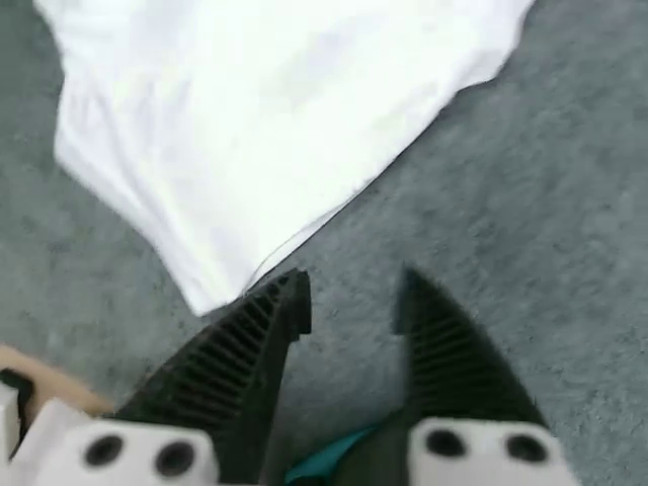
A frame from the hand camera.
<question>Pixel 109,29 is how far from pixel 389,217 (mm)? Roughly is fine. Just the number.</question>
<answer>154</answer>
<question>What is the depth value of pixel 498,224 (mm)? Roughly is fine. Just the number.</question>
<answer>258</answer>
<question>How far back from the lens is pixel 71,120 (mm)? Roughly is fine. Just the number.</question>
<answer>198</answer>
<question>How far into the scene is pixel 53,207, counting from the camera (mm)? Roughly is fine. Just the number.</question>
<answer>204</answer>
<question>What's the camera's distance to pixel 473,130 (mm)? Roughly is fine. Just the number.</question>
<answer>242</answer>
<question>For this image, determine the depth of pixel 389,217. I need it in mm. Roughly is fine. Just the number.</question>
<answer>243</answer>
<question>How far back from the lens is pixel 109,29 (mm)? Roughly is fine. Just the number.</question>
<answer>193</answer>
